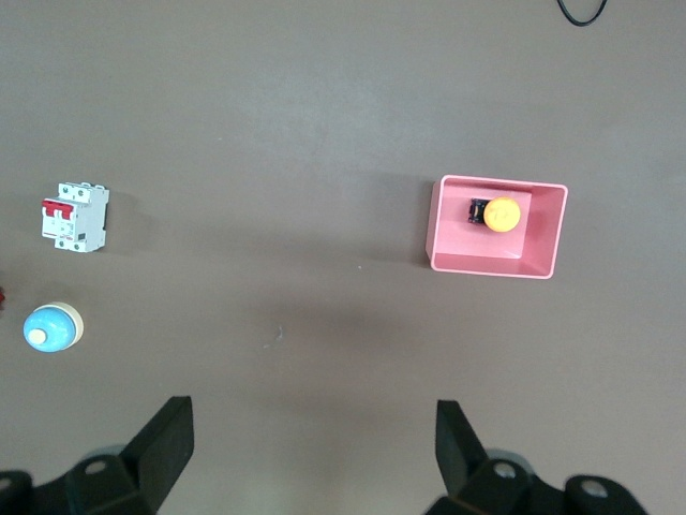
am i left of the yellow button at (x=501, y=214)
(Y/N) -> Y
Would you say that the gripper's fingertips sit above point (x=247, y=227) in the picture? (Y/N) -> N
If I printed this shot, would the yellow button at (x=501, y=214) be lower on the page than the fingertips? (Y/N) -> N
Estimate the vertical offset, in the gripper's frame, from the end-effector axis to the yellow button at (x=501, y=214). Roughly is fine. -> up 3 in
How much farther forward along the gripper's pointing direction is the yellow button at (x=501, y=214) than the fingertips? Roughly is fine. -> ~12 in
